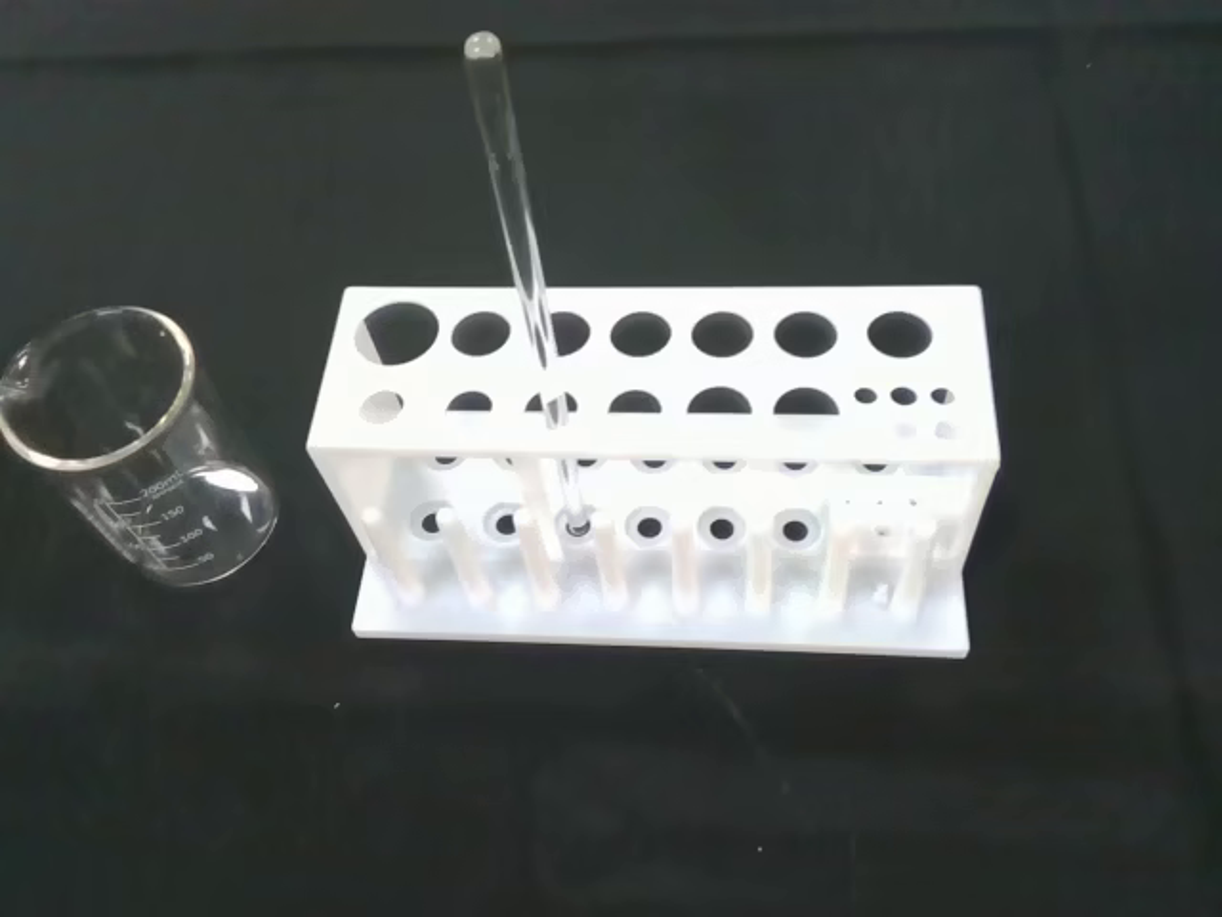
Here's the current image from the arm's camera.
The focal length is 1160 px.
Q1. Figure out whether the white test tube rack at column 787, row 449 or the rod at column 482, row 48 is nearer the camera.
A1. The rod.

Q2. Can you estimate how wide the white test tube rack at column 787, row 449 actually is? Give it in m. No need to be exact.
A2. 0.13 m.

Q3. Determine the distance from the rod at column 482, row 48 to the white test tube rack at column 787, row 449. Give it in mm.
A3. 167 mm.

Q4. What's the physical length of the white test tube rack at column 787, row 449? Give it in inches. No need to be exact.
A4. 9 in.

